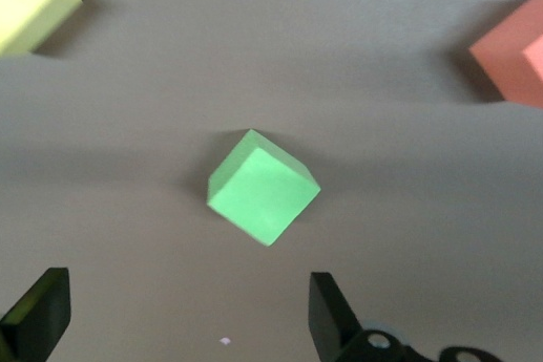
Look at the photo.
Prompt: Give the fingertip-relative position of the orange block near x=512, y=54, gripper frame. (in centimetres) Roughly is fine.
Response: 22 cm to the right / 11 cm up / 13 cm forward.

